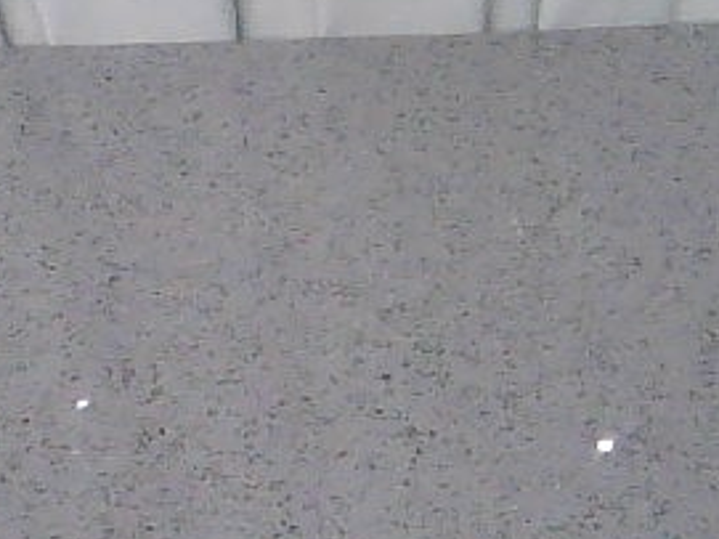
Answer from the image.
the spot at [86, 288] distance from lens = 0.58 metres
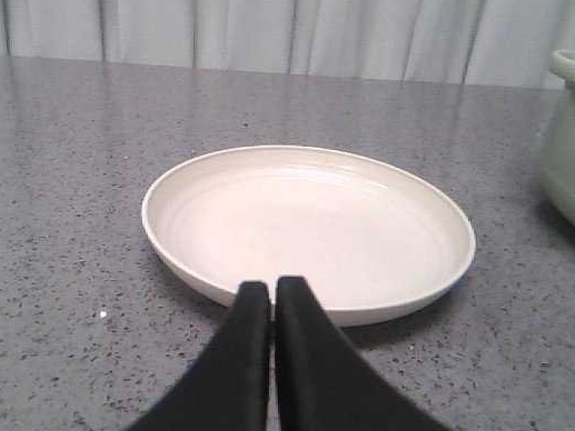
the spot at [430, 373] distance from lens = 0.26 metres
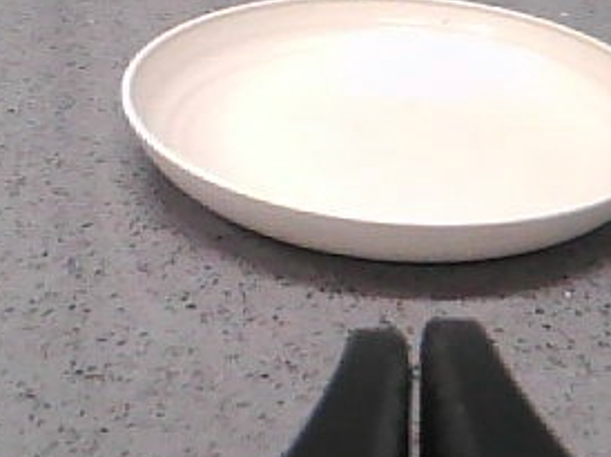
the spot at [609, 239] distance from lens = 0.36 metres
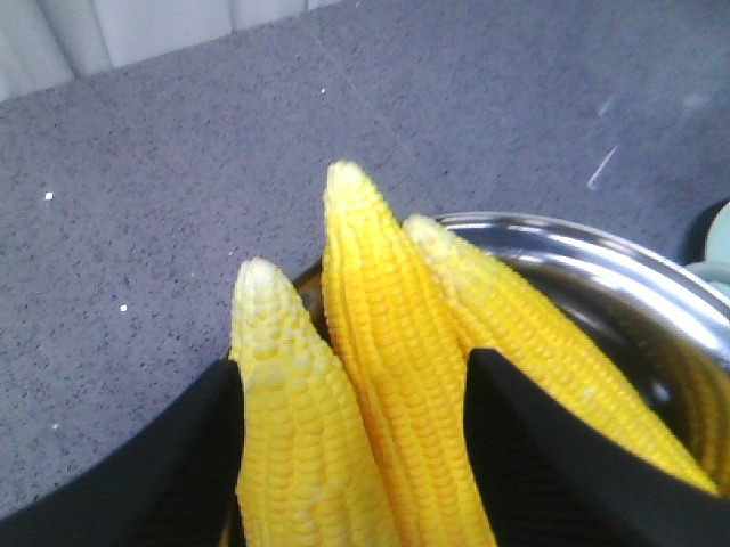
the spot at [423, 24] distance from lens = 0.51 metres
